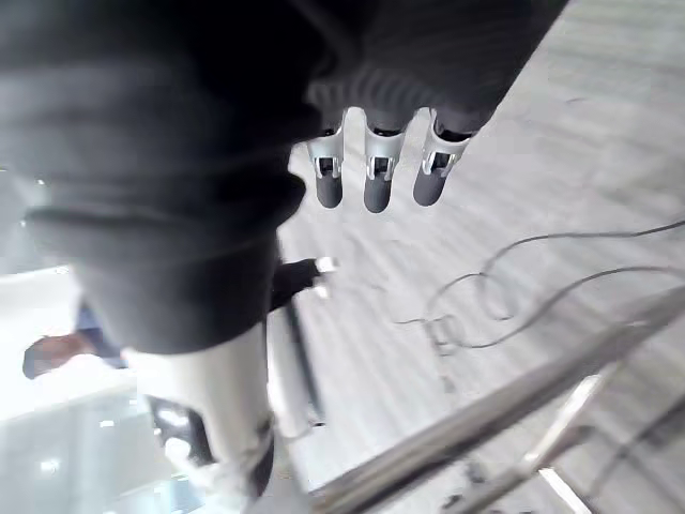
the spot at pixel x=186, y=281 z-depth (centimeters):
6.7
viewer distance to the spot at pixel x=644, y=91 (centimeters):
55.4
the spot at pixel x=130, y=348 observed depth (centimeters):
8.0
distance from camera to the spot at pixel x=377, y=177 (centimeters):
15.2
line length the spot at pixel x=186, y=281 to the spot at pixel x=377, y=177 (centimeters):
10.9
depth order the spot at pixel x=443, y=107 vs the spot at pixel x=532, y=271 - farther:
spot at pixel x=532, y=271
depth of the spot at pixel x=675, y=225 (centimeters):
53.8
